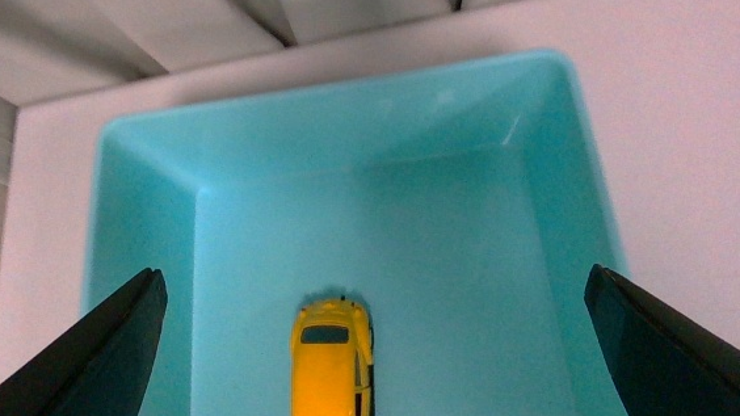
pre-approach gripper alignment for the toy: 2mm to the left, 166mm down
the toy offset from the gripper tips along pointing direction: 101mm
